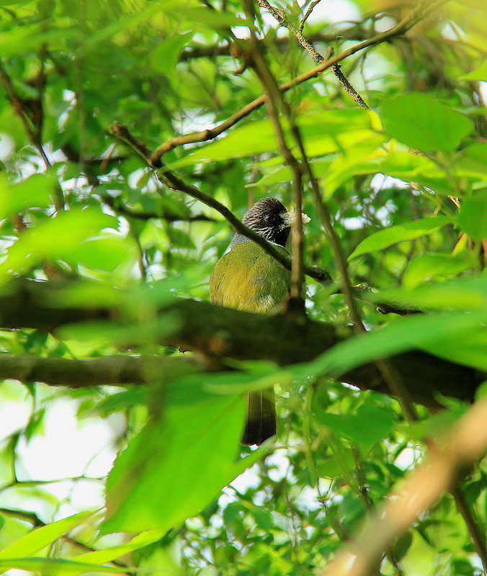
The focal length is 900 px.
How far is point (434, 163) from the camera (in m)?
0.696
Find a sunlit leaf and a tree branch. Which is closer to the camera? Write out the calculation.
Sunlit leaf: pixel (175, 464), depth: about 52.0 cm
Tree branch: pixel (215, 206), depth: about 70.7 cm
Comparison: 52.0 < 70.7
Closer to the camera: sunlit leaf
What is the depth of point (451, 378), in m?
0.785
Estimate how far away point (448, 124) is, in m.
0.599
